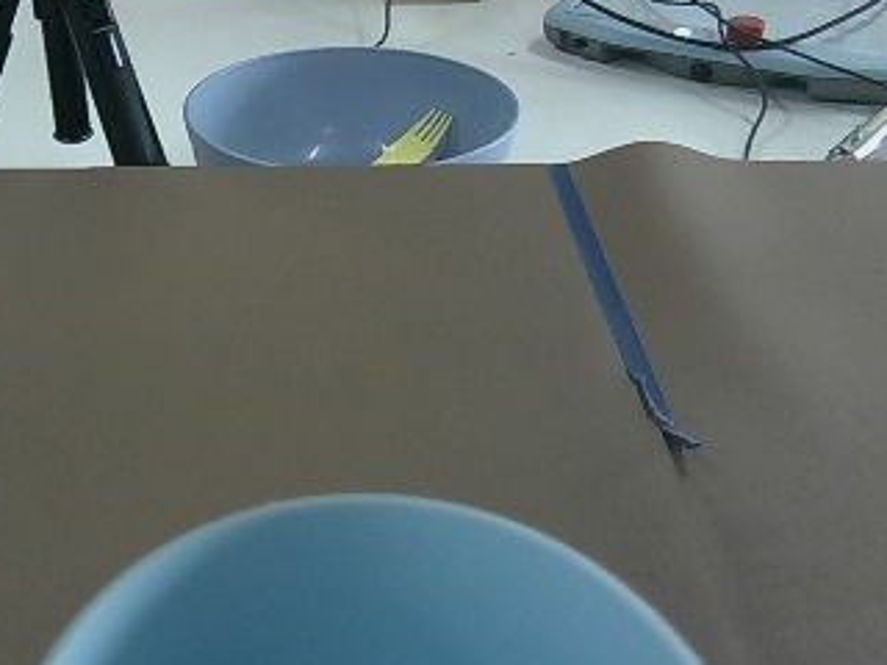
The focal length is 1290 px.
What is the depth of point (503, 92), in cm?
76.4
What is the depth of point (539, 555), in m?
0.184
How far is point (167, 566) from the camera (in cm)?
18.6
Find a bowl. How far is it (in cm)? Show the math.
Location: (325, 103)
Edge pixels: (184, 106), (516, 106)
Size in the image = 516 - 184 = 332 px
Real size ≈ 19.4 cm
Distance from the camera = focal length × real size / size in the image = 1290 × 19.4 / 332 = 75.4 cm
